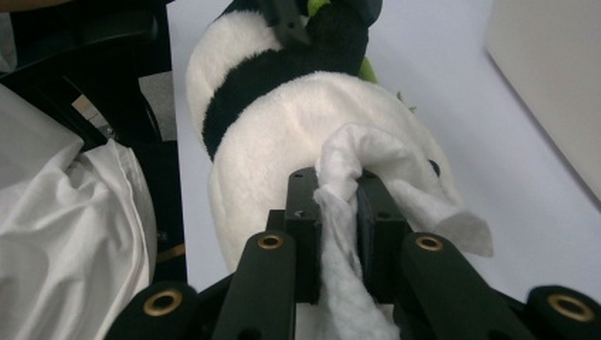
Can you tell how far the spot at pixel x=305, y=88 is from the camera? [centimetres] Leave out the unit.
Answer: 13.8
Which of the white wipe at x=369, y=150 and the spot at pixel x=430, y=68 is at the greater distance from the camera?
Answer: spot at pixel x=430, y=68
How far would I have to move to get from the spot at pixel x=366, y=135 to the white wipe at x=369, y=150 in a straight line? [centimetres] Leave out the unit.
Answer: 0.5
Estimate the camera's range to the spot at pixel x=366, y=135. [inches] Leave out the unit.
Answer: 3.9
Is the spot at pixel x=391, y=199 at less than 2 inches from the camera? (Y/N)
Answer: N
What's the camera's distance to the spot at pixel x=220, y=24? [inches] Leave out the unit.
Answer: 6.5
